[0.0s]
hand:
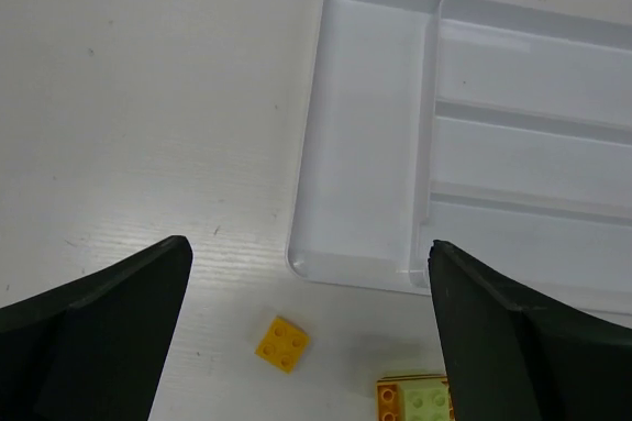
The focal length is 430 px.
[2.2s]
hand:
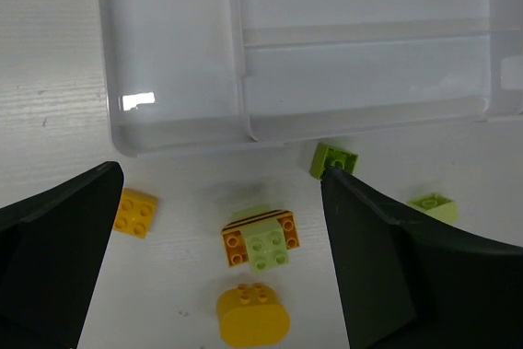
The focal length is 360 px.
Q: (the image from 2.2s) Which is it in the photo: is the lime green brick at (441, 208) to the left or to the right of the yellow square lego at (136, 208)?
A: right
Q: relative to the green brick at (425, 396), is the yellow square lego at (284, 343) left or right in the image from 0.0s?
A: left
